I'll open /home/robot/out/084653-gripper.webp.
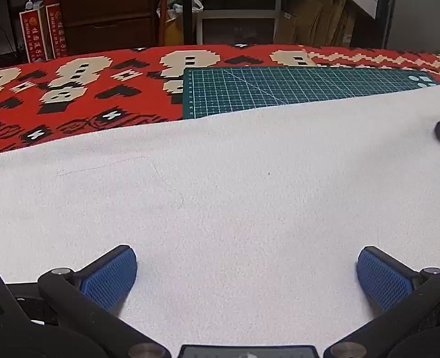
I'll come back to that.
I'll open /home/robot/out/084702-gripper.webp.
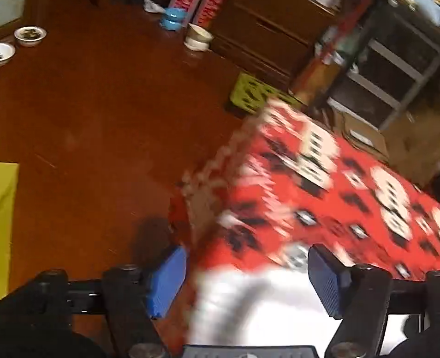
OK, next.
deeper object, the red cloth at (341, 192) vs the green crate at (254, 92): green crate
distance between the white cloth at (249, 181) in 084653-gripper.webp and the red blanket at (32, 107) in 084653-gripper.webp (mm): 238
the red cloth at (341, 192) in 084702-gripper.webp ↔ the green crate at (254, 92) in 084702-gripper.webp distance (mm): 1143
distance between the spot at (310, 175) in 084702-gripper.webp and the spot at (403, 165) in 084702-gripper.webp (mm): 1606
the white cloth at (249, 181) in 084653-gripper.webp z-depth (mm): 182
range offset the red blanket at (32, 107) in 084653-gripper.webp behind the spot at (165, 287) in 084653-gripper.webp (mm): 156
